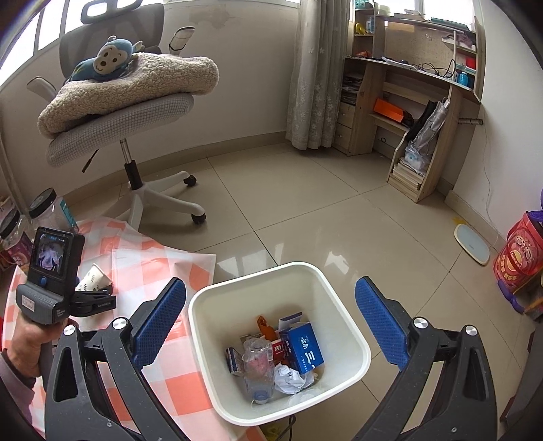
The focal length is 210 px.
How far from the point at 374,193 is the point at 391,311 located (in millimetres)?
1082

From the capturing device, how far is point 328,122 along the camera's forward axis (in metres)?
1.22

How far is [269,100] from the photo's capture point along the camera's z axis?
4.056 ft

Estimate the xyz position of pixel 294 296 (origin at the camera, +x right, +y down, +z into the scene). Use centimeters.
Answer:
(4.4, 14.7, 39.3)

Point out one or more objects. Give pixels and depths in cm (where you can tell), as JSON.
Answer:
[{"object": "desk", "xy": [417, 101], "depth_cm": 92.6}, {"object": "cup", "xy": [93, 276]}, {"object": "white bin", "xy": [339, 307], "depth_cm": 28.9}, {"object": "office chair", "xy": [129, 112], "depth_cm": 36.9}]

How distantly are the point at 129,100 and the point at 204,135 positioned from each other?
87.4 centimetres

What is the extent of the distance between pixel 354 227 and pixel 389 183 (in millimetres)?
532

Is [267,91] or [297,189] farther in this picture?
[267,91]

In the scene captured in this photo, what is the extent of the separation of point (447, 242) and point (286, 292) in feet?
2.97

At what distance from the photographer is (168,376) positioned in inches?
7.87

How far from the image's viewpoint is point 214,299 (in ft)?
1.04

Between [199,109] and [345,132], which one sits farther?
[345,132]

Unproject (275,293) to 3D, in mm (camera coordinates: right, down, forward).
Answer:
(7, 133, 374)

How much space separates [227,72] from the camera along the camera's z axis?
100.1cm

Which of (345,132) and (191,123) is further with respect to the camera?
(345,132)

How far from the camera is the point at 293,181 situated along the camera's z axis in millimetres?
1070

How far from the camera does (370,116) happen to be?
3.995 ft

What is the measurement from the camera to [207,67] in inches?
17.54
